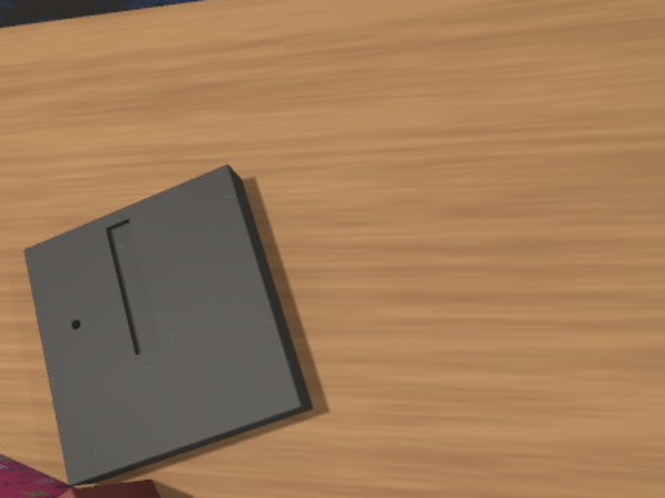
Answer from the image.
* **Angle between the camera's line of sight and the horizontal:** 71°
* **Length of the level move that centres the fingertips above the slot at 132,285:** 15.3 cm
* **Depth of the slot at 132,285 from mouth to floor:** 0.4 cm
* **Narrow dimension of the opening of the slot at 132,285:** 1.3 cm
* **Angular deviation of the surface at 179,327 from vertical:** 90°
